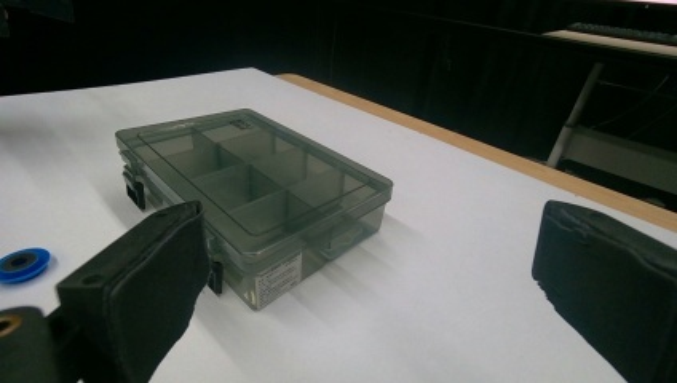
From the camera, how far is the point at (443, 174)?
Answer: Close to 38.6 cm.
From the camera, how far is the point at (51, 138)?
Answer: Close to 37.1 cm.
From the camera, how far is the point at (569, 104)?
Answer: Close to 175.3 cm.
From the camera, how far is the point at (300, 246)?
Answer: Close to 20.9 cm.
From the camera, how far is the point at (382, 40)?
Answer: Close to 150.0 cm.
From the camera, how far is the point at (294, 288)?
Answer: Close to 23.1 cm.
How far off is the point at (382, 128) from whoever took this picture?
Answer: It's about 48.5 cm away.
